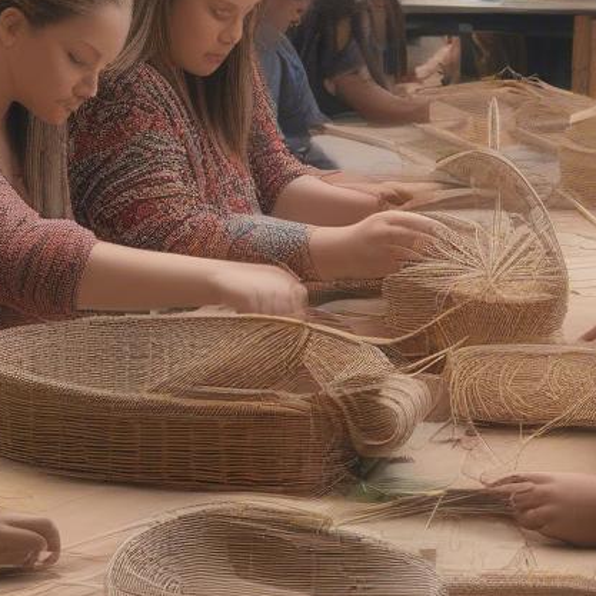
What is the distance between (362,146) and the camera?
4215mm

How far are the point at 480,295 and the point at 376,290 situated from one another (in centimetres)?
44

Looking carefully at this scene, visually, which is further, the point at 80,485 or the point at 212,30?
the point at 212,30

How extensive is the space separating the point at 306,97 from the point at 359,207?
1195mm

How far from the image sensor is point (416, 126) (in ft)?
13.6

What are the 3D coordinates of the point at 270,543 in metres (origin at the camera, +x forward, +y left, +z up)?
(1.45, 0.02, -0.22)

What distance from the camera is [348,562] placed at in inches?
55.9

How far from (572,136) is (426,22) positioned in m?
3.09

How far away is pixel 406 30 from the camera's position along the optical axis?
253 inches

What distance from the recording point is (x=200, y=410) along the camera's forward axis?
1.65 meters

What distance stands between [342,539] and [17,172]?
3.07ft

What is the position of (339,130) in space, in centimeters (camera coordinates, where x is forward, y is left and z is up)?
(398, -10, 41)

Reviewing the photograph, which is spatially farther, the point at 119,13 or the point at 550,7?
the point at 550,7

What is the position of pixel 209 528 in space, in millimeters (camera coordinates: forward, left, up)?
(1451, 79, -205)

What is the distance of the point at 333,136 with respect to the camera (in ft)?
14.0

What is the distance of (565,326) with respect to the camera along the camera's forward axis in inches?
93.8

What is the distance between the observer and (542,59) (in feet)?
21.6

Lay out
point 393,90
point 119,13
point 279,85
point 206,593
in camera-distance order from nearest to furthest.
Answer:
1. point 206,593
2. point 119,13
3. point 279,85
4. point 393,90

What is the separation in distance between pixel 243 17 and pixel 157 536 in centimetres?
129

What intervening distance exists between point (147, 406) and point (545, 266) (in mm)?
809

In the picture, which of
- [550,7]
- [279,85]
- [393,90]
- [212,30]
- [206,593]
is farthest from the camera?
[550,7]

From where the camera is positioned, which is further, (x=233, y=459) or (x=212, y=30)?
(x=212, y=30)

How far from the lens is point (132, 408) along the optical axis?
166 cm
